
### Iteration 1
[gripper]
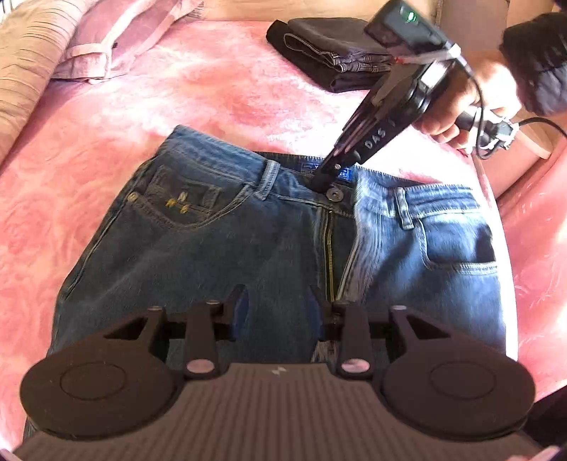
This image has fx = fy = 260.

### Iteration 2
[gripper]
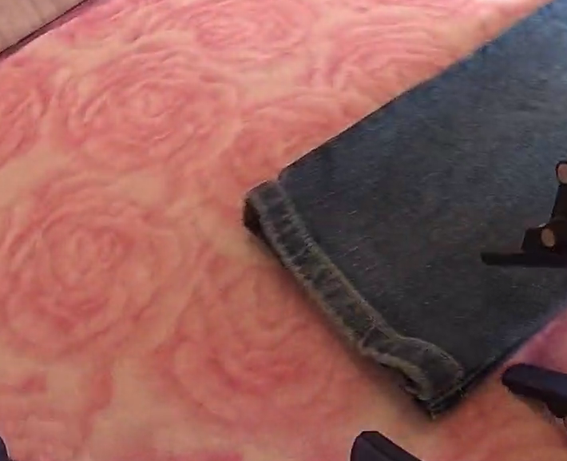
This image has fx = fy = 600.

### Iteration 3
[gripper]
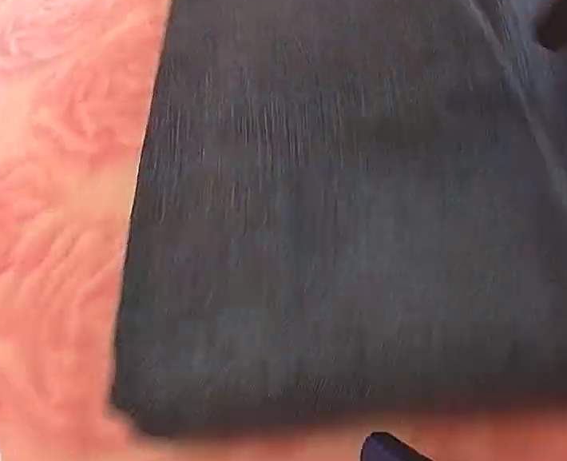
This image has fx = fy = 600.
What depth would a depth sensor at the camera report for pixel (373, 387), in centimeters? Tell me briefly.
Somewhere near 21.0 centimeters.
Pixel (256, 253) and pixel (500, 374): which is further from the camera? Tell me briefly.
Looks like pixel (256, 253).
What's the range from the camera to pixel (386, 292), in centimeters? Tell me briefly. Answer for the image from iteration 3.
About 22.5 centimeters from the camera.
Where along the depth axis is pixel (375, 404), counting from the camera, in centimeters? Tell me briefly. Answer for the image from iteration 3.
Maybe 20.7 centimeters.
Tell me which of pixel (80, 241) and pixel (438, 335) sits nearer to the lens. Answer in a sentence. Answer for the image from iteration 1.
Pixel (438, 335) sits closer.
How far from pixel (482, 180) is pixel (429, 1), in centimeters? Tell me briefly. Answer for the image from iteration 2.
Estimated: 18.9 centimeters.
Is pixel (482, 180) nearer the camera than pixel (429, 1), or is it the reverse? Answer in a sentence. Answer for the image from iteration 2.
Pixel (482, 180) is closer to the camera.
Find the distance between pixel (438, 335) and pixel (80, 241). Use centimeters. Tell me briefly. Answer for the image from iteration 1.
About 29.8 centimeters.
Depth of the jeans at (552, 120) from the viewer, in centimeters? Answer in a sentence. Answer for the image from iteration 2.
The camera is 34.0 centimeters from the jeans at (552, 120).
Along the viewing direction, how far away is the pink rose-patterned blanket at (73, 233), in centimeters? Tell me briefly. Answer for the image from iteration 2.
Around 34.2 centimeters.
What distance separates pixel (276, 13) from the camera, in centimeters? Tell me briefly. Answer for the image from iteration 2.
44.9 centimeters from the camera.
